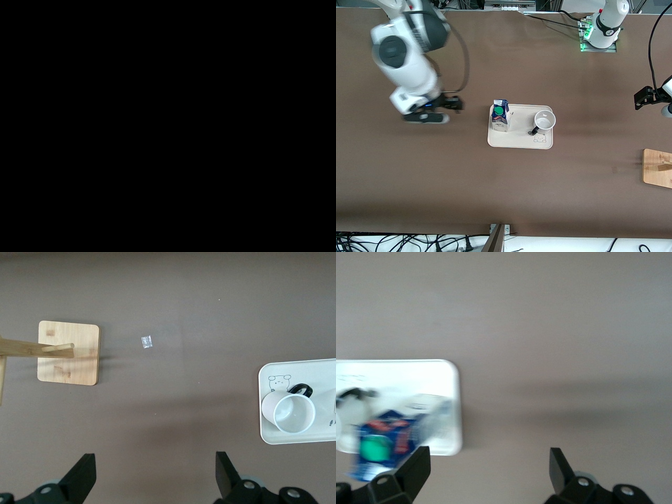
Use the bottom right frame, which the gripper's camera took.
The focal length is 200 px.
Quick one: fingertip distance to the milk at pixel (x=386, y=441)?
I'd put it at 17 centimetres.
